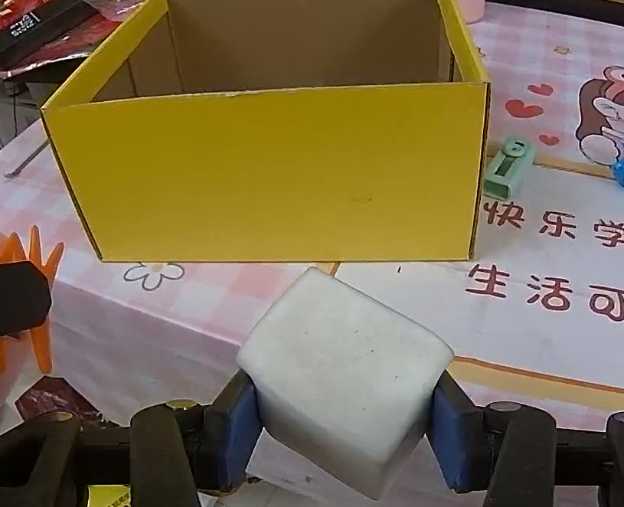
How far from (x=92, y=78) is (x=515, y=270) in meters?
0.300

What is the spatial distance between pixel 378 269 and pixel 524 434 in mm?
266

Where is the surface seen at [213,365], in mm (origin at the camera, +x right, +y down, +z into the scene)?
(-60, 67, 337)

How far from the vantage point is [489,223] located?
1.224ft

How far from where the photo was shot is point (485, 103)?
27.2 cm

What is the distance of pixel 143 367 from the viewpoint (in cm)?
37.7

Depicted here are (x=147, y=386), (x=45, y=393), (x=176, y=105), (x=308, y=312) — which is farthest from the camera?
(x=45, y=393)

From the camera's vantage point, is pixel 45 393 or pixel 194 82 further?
pixel 45 393

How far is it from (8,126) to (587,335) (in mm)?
1534

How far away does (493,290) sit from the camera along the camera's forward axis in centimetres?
32.9

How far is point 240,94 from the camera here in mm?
281

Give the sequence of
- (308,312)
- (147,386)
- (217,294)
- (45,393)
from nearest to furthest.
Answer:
(308,312) < (217,294) < (147,386) < (45,393)

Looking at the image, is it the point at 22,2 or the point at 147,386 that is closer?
the point at 147,386

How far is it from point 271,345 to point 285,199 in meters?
0.198

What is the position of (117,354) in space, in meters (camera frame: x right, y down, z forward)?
(-0.139, 0.072, 0.387)

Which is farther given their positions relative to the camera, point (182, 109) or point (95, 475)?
point (182, 109)

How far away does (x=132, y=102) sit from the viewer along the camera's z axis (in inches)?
11.45

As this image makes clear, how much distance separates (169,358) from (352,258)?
13.3 centimetres

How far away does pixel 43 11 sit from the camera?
68.4 cm

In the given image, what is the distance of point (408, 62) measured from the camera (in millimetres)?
488

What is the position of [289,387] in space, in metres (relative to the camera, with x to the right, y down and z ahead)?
(-0.005, 0.031, 0.131)

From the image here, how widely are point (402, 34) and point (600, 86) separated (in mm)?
217

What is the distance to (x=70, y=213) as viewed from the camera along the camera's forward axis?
0.426m
